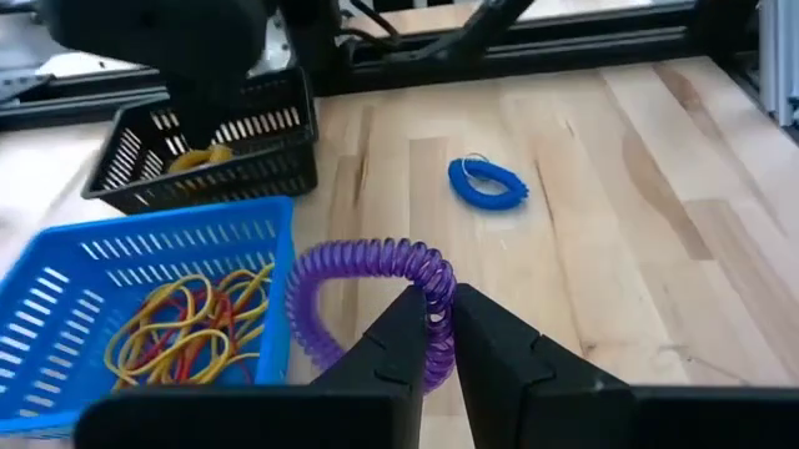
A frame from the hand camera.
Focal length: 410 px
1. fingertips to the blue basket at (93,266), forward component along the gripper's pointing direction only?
approximately 125 mm
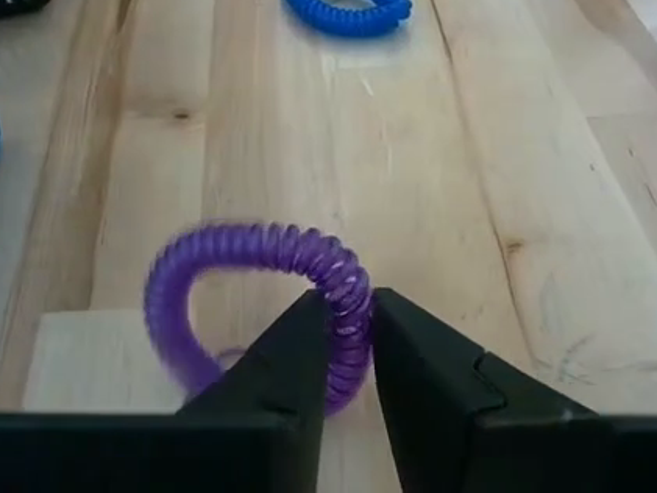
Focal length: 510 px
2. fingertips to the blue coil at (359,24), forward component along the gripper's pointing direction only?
approximately 119 mm
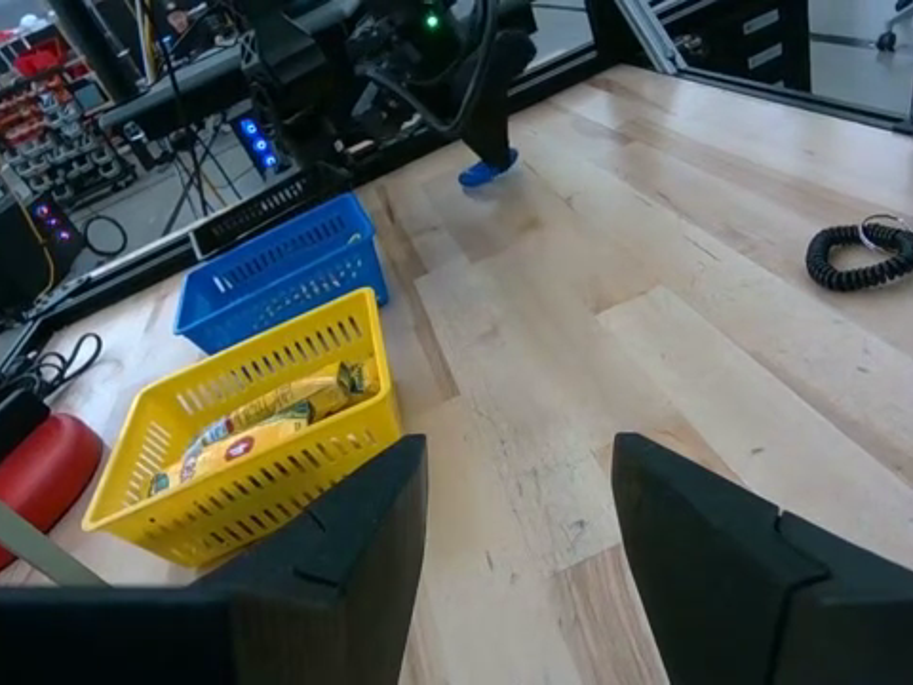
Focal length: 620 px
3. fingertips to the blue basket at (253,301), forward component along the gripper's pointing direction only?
approximately 304 mm
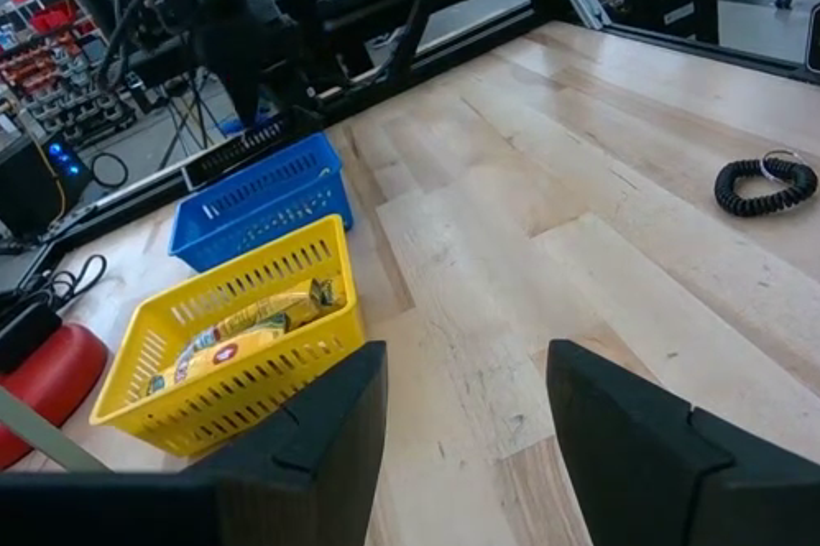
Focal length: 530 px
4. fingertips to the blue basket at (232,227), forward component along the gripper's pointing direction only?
approximately 302 mm
